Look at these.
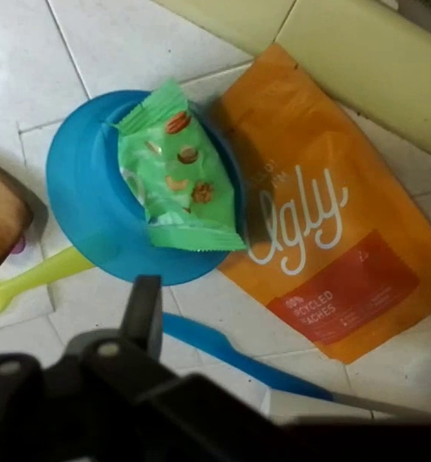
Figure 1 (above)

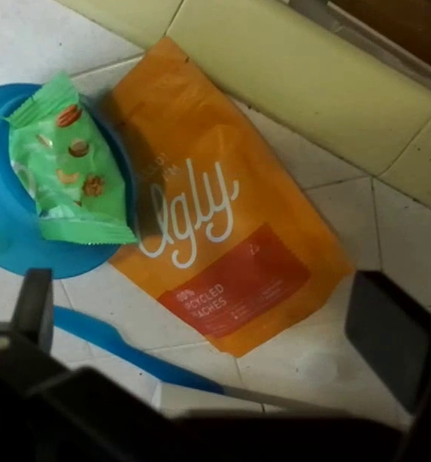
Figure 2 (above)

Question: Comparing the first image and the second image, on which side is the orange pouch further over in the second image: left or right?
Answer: Left

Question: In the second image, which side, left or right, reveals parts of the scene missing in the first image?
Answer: Right

